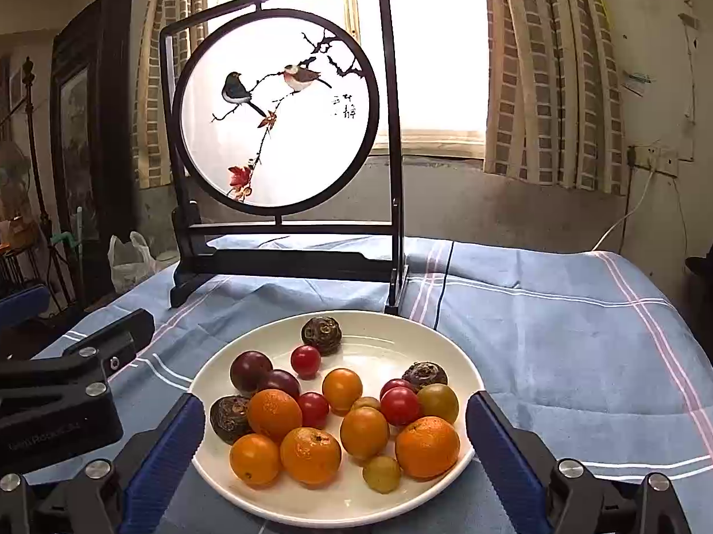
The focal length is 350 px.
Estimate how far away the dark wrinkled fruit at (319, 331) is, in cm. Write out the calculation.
Physical span: about 4.2 cm
Opposite edges: (306, 323), (340, 344)
Apparent span = sqrt((340 - 306)^2 + (344 - 323)^2) = 40 px
Depth = focal length * physical span / apparent span = 350 * 4.2 / 40 = 36.8 cm
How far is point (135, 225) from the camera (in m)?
1.490
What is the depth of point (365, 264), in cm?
48.6
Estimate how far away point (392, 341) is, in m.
0.369
